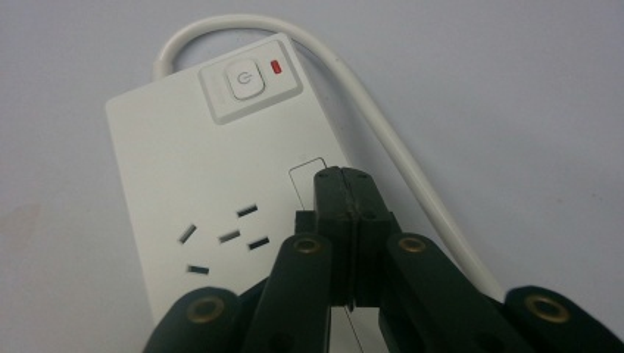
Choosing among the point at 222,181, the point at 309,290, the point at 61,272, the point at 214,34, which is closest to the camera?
the point at 309,290

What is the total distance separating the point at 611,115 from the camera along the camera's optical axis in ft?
0.463

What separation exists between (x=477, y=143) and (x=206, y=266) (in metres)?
0.125

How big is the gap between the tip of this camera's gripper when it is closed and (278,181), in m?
0.023

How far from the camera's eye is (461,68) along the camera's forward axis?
0.154 meters

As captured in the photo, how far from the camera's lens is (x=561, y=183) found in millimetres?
135

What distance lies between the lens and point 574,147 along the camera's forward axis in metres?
0.138

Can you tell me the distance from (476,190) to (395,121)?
47 millimetres

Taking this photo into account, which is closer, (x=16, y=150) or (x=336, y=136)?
(x=336, y=136)

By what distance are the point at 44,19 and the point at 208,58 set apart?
107 millimetres

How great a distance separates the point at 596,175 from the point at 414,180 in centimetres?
8.5

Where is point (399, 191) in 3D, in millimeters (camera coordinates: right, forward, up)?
(39, 139, -6)

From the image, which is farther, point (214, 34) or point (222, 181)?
point (214, 34)

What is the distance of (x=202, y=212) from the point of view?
119 millimetres

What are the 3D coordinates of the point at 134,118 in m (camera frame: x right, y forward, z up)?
(-0.074, 0.134, 0.025)

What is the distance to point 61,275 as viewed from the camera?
0.142 metres

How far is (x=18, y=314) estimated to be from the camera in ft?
0.454

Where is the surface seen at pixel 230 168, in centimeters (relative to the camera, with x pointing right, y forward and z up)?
(-3.1, 12.3, 0.3)

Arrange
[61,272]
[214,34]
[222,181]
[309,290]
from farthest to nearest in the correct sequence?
1. [214,34]
2. [61,272]
3. [222,181]
4. [309,290]

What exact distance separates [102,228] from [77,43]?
110 millimetres

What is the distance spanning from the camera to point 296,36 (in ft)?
0.522

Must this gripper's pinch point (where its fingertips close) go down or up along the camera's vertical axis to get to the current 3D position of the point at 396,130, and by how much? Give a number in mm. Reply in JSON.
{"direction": "up", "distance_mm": 30}

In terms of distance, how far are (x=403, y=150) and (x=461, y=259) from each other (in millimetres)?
44

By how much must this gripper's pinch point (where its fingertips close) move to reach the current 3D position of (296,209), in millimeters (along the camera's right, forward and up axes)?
(-14, 4, -4)

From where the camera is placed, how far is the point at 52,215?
15.0 centimetres

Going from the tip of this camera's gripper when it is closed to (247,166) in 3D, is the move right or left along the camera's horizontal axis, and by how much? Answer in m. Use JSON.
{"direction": "left", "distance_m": 0.033}

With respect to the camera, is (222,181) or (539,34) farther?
(539,34)
